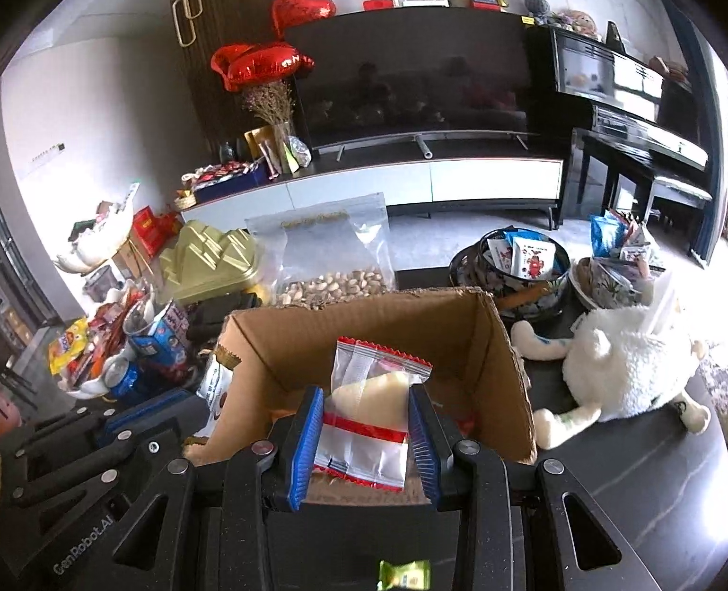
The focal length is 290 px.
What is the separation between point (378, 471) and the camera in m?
0.105

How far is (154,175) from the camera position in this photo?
2.111 meters

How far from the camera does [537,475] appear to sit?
58mm

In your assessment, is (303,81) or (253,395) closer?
(253,395)

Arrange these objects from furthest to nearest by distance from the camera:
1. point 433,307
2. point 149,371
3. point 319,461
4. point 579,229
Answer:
point 579,229, point 149,371, point 433,307, point 319,461

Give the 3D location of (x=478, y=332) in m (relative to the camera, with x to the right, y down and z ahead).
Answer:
(0.104, 0.032, 0.247)

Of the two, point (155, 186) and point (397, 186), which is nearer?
point (397, 186)

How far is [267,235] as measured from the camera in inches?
15.72

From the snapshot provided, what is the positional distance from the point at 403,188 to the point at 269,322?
1118 mm

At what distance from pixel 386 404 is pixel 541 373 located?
0.979 feet

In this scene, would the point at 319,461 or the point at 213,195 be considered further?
the point at 213,195

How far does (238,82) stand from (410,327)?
131.9 centimetres

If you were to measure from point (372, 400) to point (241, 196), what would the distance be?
4.553 ft

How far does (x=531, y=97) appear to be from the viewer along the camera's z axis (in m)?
1.076

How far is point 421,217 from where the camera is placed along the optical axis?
148.0 centimetres

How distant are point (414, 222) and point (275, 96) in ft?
3.179

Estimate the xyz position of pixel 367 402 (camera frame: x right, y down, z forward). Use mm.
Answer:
(1, 43, 113)

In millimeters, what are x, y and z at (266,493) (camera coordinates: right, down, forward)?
(-26, 51, 60)

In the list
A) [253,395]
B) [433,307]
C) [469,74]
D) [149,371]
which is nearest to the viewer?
[433,307]

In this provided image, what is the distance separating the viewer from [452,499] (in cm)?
6.0

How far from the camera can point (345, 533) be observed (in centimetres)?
21.6

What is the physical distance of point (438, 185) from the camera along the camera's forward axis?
1.200 metres

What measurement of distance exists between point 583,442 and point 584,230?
1.507 meters
